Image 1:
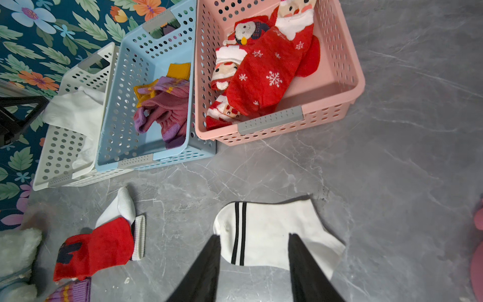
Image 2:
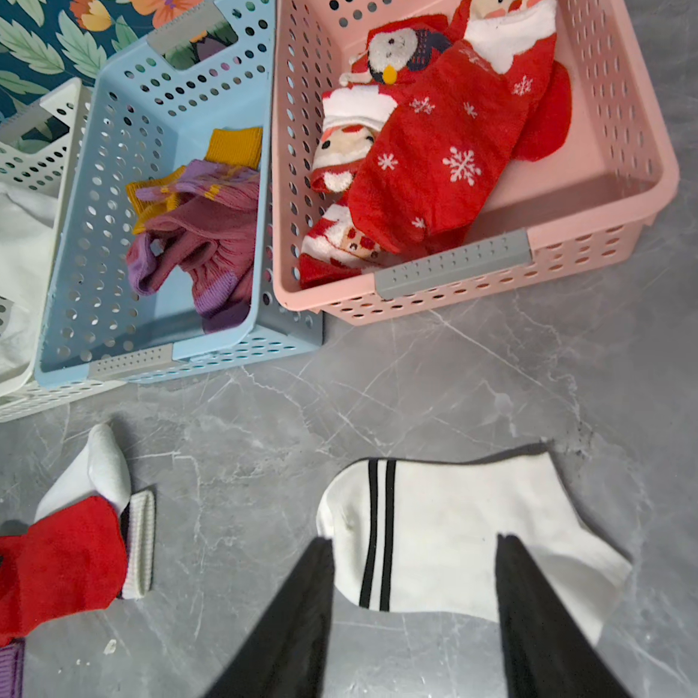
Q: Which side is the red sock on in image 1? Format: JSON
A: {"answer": "left"}
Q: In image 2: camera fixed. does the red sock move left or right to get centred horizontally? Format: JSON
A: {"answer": "right"}
